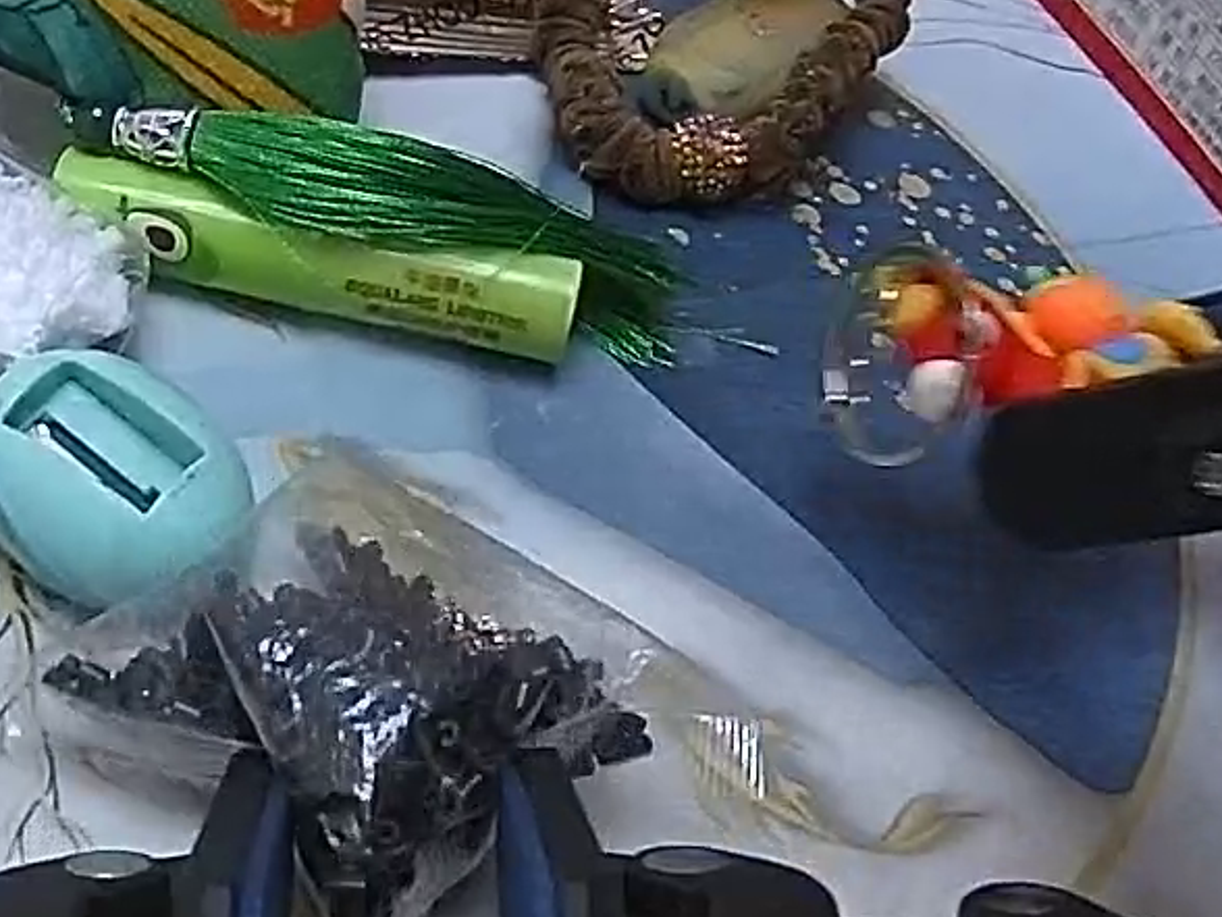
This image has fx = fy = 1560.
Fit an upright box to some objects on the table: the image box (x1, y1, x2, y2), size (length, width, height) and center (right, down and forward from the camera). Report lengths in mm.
- green tube: [54, 150, 582, 364]; [78, 10, 17]; [-45, -27, 225] mm

